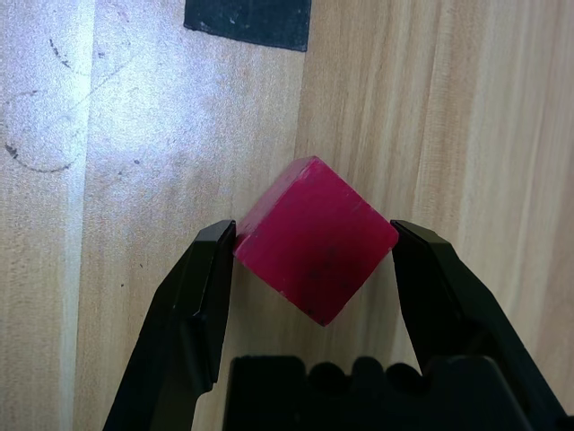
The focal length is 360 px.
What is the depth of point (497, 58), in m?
0.16
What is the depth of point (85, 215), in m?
0.13
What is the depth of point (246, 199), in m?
0.14
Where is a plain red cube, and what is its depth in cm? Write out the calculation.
Location: (317, 241)
Endpoints: (272, 287), (353, 190)
Apparent span = √((353 − 272)² + (287 − 190)²) = 126 px
Actual span ≈ 4.0 cm
Depth = focal length × actual span / apparent span = 360 × 4.0 / 126 = 11.4 cm
